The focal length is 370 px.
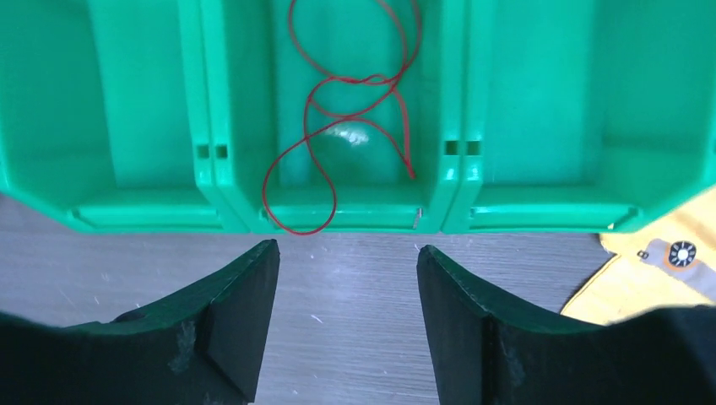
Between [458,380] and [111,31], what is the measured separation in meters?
0.290

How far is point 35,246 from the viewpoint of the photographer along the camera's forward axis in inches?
11.17

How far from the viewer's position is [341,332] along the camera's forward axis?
285mm

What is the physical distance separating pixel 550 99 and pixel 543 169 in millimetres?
46

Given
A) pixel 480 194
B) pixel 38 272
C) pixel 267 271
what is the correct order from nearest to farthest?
1. pixel 267 271
2. pixel 480 194
3. pixel 38 272

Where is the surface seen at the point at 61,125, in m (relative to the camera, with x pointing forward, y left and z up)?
(0.218, 0.177, 0.050)

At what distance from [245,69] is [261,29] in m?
0.045

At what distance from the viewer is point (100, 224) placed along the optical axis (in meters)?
0.236

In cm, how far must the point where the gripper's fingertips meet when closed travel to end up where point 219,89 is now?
9.8

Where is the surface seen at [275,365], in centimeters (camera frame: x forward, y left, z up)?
(29.5, 6.3, -12.9)

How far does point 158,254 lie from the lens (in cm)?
27.9

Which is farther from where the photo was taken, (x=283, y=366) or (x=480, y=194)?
(x=283, y=366)

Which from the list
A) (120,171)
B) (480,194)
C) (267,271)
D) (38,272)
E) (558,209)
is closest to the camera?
(267,271)

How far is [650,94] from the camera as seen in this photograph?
0.196m

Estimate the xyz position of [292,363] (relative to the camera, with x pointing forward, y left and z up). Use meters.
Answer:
(0.294, 0.049, -0.126)

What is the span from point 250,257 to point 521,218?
0.163m

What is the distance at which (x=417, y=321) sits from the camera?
279mm

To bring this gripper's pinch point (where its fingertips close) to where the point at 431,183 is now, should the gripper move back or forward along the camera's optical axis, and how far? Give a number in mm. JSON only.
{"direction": "forward", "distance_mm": 43}

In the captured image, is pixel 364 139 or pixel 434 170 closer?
pixel 434 170

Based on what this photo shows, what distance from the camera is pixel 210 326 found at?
0.081m

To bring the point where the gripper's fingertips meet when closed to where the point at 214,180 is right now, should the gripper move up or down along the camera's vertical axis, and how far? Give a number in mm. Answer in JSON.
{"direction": "up", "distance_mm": 31}

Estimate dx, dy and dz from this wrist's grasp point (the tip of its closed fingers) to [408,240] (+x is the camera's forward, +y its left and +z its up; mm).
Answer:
(116, -43, -6)

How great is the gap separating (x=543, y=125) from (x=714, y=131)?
3.44 inches

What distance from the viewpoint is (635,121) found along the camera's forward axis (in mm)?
207

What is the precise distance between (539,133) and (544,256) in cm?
8.8

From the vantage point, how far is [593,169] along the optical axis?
24.1 centimetres
